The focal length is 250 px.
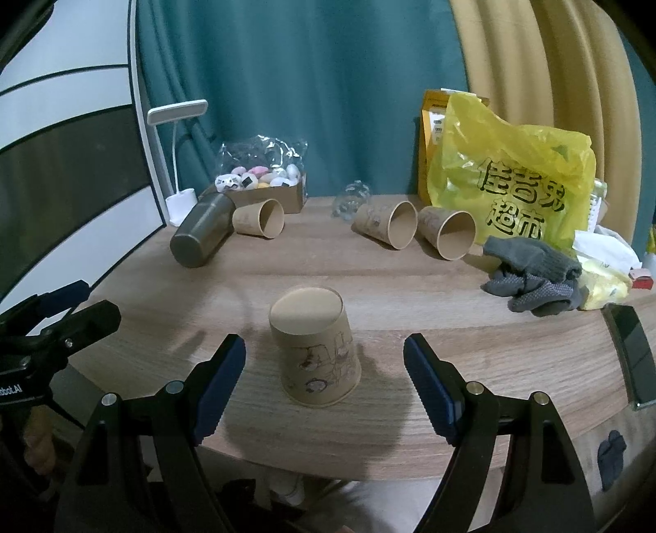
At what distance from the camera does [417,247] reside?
14.71 inches

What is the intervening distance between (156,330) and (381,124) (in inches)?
22.66

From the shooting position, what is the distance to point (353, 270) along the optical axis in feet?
1.119

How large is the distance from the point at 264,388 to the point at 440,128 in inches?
21.08

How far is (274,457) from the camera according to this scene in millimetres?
147

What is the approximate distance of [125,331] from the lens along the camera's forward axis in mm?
268

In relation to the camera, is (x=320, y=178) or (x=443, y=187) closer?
(x=443, y=187)

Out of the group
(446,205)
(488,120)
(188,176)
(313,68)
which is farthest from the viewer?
(188,176)

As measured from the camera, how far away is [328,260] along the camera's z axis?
36.8 cm

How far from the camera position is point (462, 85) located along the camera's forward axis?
415 millimetres

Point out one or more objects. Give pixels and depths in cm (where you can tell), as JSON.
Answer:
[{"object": "yellow bag", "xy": [513, 180], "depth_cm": 30.3}, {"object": "wooden table", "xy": [410, 287], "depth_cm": 29.7}, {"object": "lamp", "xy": [181, 207], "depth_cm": 58.6}, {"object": "printed paper cup", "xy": [315, 350], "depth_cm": 15.4}, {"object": "phone", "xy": [632, 348]}, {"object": "dark tumbler", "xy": [201, 235], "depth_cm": 37.2}]

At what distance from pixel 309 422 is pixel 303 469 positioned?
0.135ft

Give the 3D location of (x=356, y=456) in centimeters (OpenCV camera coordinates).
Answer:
(2.2, 13.5, 14.3)

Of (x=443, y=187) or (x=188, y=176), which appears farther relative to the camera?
(x=188, y=176)

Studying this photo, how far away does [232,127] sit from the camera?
0.541m

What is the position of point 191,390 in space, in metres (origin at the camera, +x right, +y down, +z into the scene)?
(-0.046, 0.042, 0.069)

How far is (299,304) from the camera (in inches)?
6.86

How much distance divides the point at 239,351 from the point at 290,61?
2.033 ft
